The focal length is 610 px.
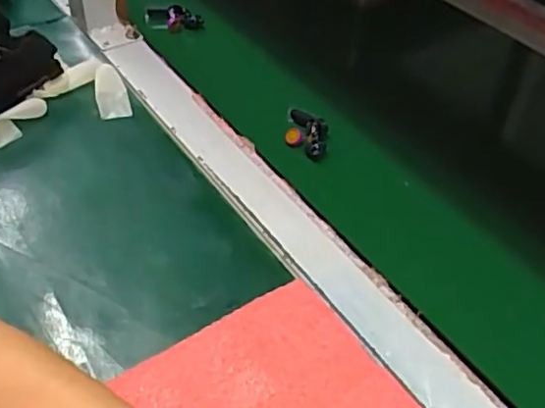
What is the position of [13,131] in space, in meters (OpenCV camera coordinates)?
(-0.189, -0.053, 0.446)

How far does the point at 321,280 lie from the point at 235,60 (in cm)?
31.9

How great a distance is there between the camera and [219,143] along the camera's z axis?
447 mm

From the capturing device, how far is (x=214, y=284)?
35.1 cm

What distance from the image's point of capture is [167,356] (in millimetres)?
307

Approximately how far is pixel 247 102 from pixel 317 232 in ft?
0.897

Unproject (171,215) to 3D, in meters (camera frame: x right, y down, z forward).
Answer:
(-0.065, 0.007, 0.392)

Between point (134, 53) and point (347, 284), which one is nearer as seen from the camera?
point (347, 284)

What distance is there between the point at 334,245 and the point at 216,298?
7.9 centimetres

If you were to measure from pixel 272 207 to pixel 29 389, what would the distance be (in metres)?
0.201

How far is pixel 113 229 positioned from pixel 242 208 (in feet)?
0.270

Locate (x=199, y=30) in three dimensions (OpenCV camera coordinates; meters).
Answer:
(-0.069, -0.164, 0.578)

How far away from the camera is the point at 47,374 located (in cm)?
23.8

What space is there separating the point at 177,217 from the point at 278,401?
0.482 feet

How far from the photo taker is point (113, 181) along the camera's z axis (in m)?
0.423

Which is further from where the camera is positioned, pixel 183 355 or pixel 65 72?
pixel 65 72

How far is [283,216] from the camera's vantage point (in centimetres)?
39.0

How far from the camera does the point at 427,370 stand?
31.2 cm

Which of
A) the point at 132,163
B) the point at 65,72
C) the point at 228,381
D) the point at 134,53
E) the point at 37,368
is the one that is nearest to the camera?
the point at 37,368

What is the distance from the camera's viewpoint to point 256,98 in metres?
0.611

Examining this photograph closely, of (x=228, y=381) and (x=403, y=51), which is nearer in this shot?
(x=228, y=381)

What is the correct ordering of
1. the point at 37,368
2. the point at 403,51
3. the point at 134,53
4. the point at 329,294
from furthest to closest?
the point at 403,51
the point at 134,53
the point at 329,294
the point at 37,368

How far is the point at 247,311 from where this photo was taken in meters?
0.327
